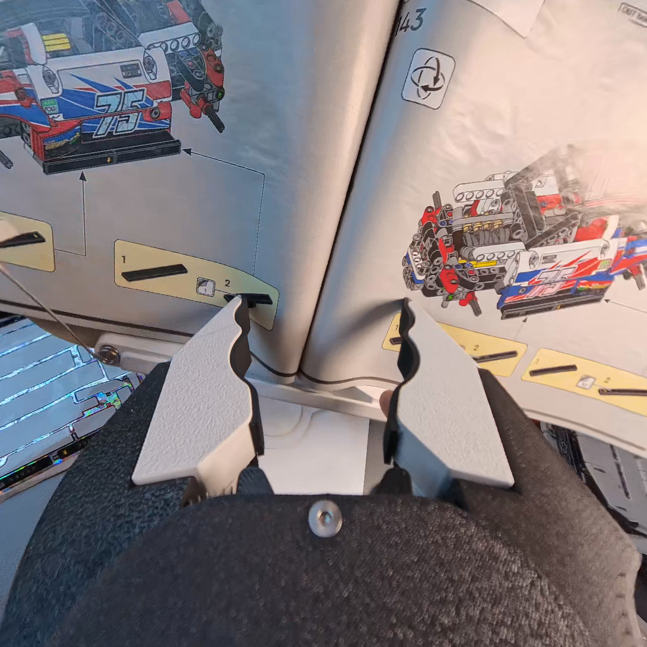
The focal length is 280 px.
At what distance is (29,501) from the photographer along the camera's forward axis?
0.748 ft

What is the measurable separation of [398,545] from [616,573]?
37mm

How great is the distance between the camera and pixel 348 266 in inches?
5.32

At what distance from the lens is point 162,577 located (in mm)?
43

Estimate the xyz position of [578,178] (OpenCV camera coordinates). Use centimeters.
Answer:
(10.8, -6.1, 11.6)

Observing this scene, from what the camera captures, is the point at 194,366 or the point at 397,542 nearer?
the point at 397,542

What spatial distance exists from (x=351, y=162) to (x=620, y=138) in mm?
108

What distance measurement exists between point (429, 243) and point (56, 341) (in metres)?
0.37

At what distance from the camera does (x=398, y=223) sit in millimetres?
126

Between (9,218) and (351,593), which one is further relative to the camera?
(9,218)

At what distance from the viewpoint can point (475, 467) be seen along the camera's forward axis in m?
0.06

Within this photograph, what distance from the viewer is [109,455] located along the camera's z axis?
0.06 metres

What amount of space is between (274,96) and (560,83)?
0.364 ft

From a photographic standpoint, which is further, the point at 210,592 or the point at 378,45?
the point at 378,45

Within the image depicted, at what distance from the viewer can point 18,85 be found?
12.2 cm

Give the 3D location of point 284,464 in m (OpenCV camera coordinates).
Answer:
(-0.040, 0.143, 0.285)

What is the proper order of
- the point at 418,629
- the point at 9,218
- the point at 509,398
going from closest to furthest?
the point at 418,629 → the point at 509,398 → the point at 9,218

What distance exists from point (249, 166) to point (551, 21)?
0.405 feet

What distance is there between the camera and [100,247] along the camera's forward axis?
0.14 metres

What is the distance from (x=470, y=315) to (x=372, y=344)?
0.169 feet

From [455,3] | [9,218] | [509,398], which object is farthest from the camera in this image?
[9,218]

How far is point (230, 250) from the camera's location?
13.7 cm

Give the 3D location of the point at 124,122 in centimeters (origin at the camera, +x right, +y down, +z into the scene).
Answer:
(-8.8, -8.9, 12.4)
